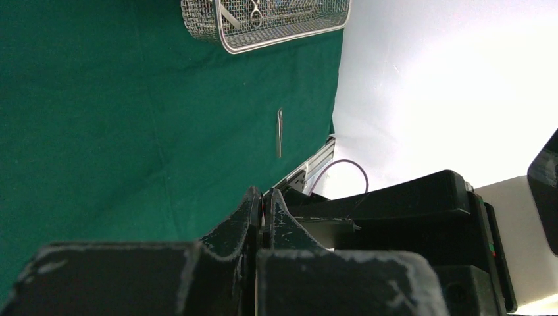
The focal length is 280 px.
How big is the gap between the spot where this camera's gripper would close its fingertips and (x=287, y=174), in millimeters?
542

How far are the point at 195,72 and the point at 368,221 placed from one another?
304 millimetres

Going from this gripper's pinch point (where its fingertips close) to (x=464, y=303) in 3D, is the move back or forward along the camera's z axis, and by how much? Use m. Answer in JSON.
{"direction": "back", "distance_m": 0.039}

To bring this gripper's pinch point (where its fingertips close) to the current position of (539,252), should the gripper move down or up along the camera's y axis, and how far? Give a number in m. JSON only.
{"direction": "down", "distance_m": 0.026}

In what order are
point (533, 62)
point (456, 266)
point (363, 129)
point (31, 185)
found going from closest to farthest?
point (456, 266) < point (31, 185) < point (533, 62) < point (363, 129)

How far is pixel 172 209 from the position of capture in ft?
1.353

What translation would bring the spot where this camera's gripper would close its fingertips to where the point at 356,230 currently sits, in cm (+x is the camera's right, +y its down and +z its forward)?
(4.9, 2.1, 0.6)

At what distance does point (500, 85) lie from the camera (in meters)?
0.600

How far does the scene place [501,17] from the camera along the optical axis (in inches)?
21.78

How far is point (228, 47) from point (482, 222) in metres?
0.279

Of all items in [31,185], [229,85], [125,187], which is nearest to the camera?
[31,185]

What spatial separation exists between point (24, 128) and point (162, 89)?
137 mm

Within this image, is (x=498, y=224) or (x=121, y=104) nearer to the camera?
(x=498, y=224)

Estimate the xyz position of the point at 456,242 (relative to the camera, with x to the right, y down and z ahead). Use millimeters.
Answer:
(84, 39, 132)

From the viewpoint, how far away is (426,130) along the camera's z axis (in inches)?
28.56

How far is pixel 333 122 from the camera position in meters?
0.869

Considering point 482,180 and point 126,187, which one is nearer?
point 126,187

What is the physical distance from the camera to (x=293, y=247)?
0.244 ft

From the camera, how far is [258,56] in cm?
45.9

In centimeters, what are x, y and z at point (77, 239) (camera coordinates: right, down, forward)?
(-22.2, 8.8, 31.0)

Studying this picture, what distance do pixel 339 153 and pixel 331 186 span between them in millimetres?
140

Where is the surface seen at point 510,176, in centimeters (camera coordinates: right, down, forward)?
(54.9, 3.8, 66.2)

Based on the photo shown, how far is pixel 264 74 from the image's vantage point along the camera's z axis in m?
0.488

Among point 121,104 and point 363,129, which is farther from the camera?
point 363,129

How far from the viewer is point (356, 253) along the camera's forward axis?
0.111ft

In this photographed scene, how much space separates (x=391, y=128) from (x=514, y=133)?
0.867 feet

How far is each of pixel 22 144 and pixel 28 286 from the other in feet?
0.942
